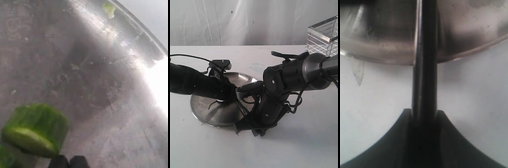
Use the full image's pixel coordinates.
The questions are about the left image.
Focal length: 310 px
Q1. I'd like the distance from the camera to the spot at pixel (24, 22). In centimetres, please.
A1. 16 cm or so.

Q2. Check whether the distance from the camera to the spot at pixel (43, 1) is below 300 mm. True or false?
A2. true

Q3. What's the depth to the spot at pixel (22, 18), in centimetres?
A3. Its depth is about 16 cm.

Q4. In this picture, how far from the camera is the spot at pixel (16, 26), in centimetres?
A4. Maybe 16 cm.

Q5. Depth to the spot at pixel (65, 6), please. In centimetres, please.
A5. The camera is 17 cm from the spot at pixel (65, 6).

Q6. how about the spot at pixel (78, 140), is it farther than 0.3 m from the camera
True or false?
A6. false

